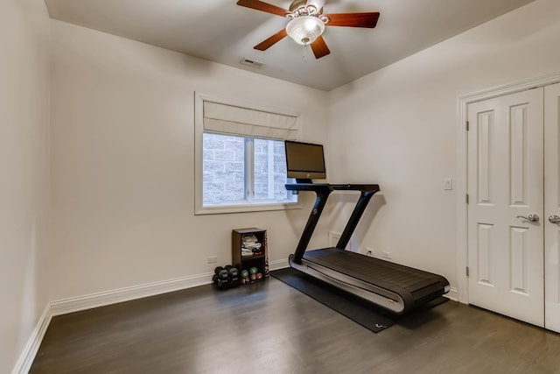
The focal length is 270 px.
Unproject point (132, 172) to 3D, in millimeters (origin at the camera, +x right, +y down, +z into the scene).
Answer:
(-1601, -161, 2893)

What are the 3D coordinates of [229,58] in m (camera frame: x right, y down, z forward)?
(-0.62, -1.59, 3.30)

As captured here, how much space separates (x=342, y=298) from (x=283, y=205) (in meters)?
1.55

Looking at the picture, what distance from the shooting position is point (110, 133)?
110 inches

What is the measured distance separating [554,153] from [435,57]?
4.98ft

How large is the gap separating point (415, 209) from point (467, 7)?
204 centimetres

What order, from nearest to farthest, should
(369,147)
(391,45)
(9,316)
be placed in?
1. (9,316)
2. (391,45)
3. (369,147)

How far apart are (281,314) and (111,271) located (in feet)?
5.95

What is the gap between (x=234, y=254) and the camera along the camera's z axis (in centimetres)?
348

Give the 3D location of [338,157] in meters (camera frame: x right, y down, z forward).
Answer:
(0.93, -0.48, 4.28)

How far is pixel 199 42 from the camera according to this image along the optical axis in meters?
2.95

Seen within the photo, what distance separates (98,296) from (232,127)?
2.39 metres

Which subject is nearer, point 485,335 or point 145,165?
point 485,335

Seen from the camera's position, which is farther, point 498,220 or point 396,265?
point 396,265

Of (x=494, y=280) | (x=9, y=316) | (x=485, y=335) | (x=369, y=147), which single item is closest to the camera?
(x=9, y=316)

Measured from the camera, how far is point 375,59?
335 cm

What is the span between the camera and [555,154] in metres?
2.21

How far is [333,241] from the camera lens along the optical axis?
432 cm

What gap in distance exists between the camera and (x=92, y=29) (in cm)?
270

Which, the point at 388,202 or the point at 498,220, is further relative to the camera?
the point at 388,202

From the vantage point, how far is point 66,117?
8.52ft

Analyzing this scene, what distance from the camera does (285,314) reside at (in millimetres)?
2545

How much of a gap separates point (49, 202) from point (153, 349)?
167 cm
